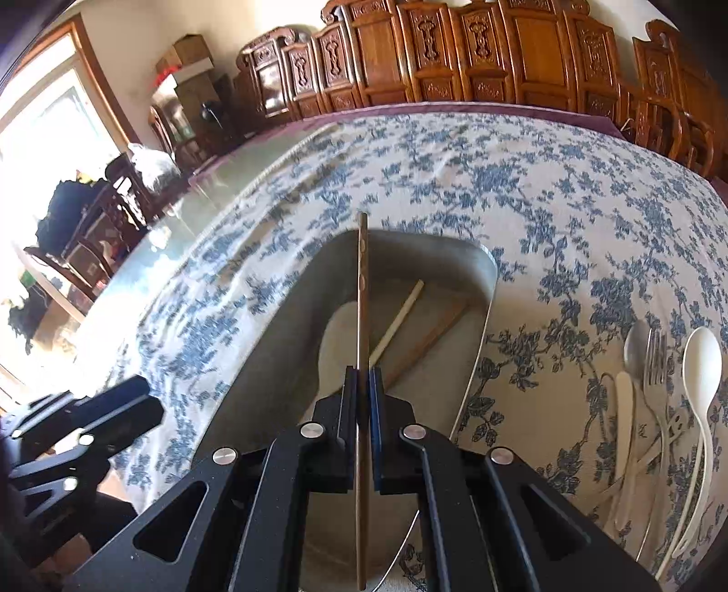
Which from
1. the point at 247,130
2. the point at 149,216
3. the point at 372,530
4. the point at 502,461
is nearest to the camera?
the point at 502,461

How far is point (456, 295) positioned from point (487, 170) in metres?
0.214

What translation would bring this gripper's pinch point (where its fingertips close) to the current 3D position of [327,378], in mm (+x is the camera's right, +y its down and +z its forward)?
(-25, 12, 57)

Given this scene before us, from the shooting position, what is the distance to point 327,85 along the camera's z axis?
3.610ft

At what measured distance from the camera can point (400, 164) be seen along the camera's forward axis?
0.360 metres

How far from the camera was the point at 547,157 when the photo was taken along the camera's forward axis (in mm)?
296

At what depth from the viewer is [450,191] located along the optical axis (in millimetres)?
289

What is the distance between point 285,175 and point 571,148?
0.501 m

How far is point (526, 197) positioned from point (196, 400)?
389mm

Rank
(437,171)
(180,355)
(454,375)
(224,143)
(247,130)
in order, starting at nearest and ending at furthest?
(454,375) → (180,355) → (437,171) → (224,143) → (247,130)

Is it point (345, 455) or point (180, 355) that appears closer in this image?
point (345, 455)

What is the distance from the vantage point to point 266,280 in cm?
28.4

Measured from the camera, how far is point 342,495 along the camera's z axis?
14.4cm

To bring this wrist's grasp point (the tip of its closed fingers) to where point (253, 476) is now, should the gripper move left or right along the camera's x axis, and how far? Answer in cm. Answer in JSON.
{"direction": "left", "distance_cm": 3.2}

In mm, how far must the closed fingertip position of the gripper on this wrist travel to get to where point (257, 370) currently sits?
74

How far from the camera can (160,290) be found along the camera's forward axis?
1.178 ft

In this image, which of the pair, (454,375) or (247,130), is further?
(247,130)

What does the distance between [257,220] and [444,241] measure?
0.305 metres

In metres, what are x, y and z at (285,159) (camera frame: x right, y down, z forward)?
(-0.160, -0.309, 0.511)

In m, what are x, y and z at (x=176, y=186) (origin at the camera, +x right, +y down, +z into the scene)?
(-1.164, -0.756, 1.351)

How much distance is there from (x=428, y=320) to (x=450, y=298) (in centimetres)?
2.4

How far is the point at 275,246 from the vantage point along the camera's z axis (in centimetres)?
31.9

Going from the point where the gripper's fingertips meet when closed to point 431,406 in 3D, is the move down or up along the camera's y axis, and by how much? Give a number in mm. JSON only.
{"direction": "down", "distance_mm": 25}

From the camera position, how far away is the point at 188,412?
20.7 centimetres

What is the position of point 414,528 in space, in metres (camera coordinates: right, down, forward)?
(0.029, 0.125, 0.120)

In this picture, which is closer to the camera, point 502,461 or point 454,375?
point 502,461

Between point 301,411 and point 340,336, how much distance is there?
0.197ft
